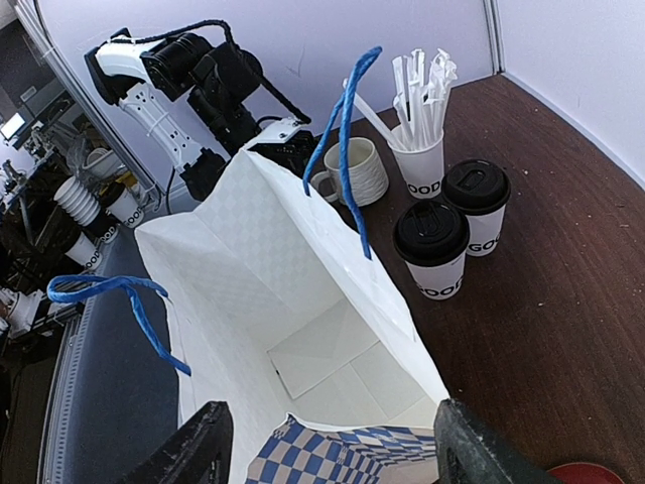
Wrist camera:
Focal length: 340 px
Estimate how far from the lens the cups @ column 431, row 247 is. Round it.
35 cm

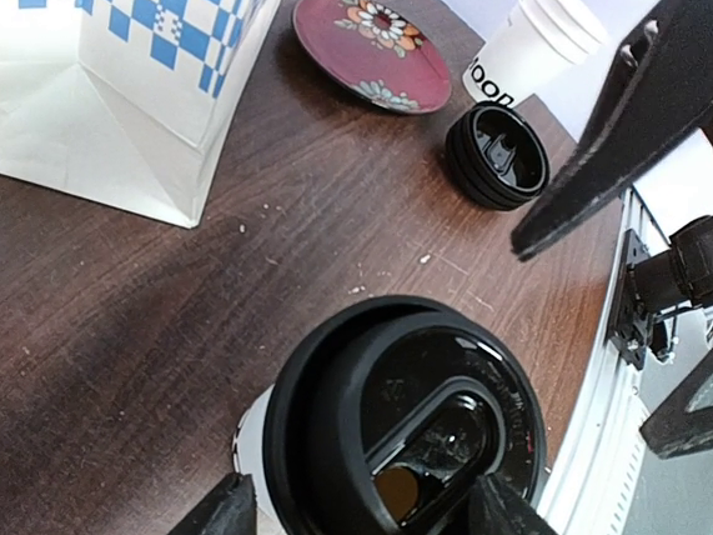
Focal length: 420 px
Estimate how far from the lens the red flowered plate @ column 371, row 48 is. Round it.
35 cm

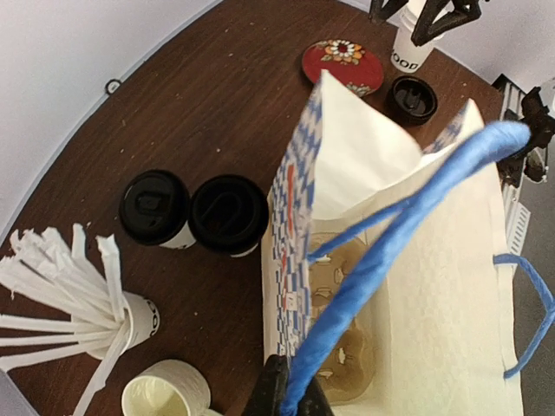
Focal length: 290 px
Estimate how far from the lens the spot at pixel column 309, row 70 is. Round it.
49 cm

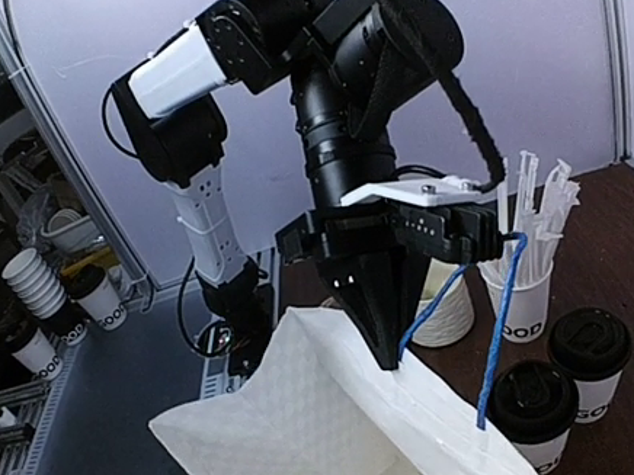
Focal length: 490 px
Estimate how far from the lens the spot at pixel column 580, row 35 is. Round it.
75 cm

